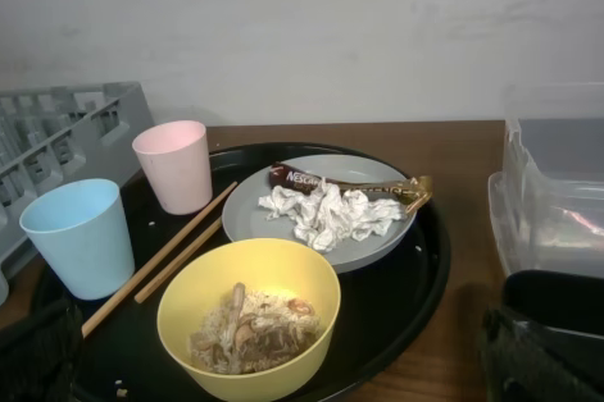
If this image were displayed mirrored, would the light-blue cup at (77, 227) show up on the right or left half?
right

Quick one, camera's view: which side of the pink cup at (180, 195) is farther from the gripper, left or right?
left

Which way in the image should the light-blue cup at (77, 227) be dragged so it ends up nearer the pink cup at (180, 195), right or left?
right

